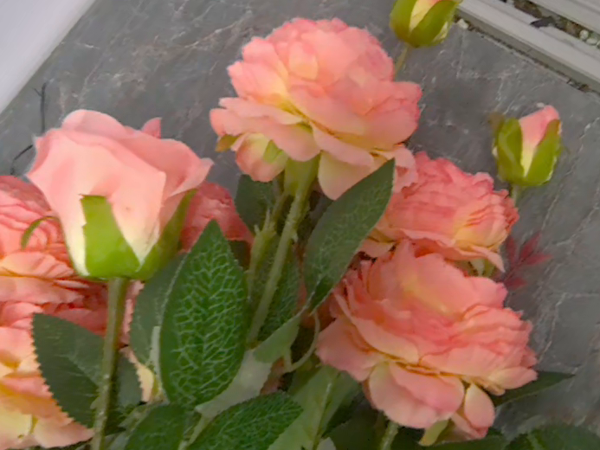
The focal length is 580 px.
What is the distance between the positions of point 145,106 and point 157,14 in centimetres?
7.6

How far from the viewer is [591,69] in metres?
0.28

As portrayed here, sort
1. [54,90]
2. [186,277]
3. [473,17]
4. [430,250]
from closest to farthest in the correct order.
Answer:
[186,277]
[430,250]
[473,17]
[54,90]

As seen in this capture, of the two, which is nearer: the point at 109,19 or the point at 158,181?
the point at 158,181

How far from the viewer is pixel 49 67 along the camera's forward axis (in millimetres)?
481

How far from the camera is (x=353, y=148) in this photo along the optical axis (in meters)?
0.20

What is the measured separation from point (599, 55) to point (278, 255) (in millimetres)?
223

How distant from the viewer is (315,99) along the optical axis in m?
0.19

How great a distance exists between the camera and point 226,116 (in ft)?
0.71

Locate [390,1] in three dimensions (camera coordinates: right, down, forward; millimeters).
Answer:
(55, -122, 341)

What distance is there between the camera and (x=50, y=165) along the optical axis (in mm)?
231

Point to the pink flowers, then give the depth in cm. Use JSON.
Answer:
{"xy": [319, 97], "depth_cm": 19.2}

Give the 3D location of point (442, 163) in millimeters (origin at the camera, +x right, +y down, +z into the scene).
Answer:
(59, -23, 232)

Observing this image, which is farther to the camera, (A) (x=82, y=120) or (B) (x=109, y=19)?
(B) (x=109, y=19)

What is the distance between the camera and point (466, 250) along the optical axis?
0.699 feet

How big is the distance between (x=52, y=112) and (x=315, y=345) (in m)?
0.33

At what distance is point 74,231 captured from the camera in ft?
0.74

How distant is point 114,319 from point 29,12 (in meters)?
0.33
